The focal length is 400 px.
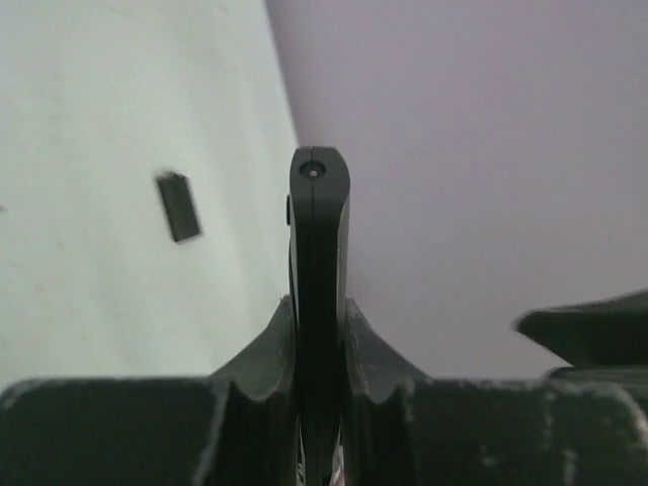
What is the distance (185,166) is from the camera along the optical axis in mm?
370

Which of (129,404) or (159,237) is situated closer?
(129,404)

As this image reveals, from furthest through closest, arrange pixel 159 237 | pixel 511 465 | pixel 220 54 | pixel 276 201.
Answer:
pixel 276 201
pixel 220 54
pixel 159 237
pixel 511 465

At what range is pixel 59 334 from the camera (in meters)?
0.225

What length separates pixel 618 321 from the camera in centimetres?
19.2

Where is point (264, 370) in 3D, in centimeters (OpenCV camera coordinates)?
(-1.3, 2.6, 8.2)

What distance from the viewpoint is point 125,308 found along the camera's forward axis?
0.899 ft

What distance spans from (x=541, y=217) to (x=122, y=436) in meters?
0.736

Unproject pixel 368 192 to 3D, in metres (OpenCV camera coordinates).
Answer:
(0.075, -0.099, 0.731)

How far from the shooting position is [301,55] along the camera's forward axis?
701mm

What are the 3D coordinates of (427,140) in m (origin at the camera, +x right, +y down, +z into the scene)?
(0.173, -0.184, 0.683)

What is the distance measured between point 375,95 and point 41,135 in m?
0.556

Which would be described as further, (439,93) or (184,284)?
(439,93)

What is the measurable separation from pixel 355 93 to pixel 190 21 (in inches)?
13.31

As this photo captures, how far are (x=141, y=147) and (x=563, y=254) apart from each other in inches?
25.99

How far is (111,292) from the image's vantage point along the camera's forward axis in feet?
0.869

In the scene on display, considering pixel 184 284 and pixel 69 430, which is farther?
pixel 184 284

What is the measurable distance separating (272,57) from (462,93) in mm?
319

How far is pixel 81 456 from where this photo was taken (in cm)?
3.3

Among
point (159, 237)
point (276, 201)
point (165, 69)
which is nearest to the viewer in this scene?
point (159, 237)

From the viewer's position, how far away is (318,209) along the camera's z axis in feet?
0.253

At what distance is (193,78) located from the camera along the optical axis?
40.8cm

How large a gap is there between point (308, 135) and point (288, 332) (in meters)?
0.665
